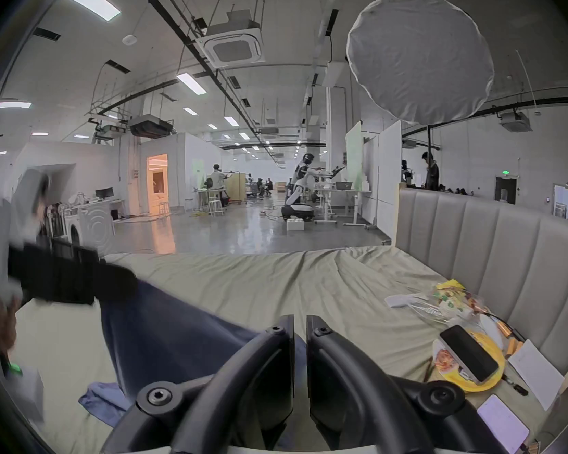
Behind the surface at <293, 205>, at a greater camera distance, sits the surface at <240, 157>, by 2.92 metres.
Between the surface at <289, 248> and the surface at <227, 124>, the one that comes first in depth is the surface at <289, 248>.
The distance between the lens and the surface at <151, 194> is 6.34 metres.
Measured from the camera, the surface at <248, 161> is 7.14 metres away.
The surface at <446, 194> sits 0.62 metres from the camera.
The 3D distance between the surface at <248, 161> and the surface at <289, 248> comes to 5.49 metres.
